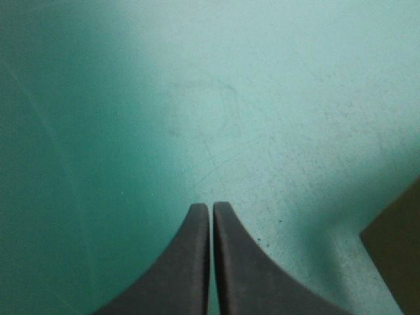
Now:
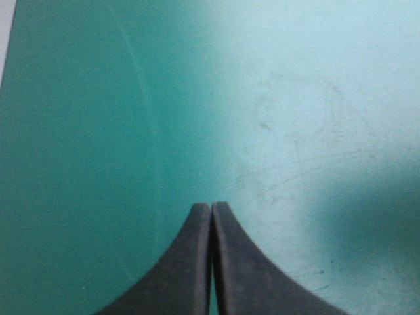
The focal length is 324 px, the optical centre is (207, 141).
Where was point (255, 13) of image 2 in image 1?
[143, 32]
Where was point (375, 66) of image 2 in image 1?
[257, 60]
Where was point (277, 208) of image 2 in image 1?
hidden
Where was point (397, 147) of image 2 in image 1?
[290, 126]
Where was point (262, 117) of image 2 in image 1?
[169, 125]
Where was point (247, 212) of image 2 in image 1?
[173, 218]
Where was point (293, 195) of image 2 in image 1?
[212, 191]
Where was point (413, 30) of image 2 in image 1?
[281, 24]
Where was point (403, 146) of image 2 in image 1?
[295, 124]
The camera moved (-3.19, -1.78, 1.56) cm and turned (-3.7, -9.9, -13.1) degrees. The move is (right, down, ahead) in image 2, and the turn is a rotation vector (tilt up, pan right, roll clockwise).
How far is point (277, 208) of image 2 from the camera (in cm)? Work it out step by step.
In image 1: hidden, so can't triangulate
Estimated depth: about 32.8 cm
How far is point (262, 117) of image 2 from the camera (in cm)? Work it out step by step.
In image 1: (169, 125)
Lens distortion: small
Without the rotation = (169, 125) rotated by (3.7, 9.9, 13.1) degrees = (232, 102)
Shift in x = 232 - 262 = -30 px
Pixels from centre = 232 - 207 = 25 px
Depth = (focal length * move right - pixels from centre * move ahead) / shift = (324 * (-3.19) - 25 * 1.56) / (-30) = (-1033.56 - 39) / (-30) = -1072.56 / (-30) = 35.8 cm
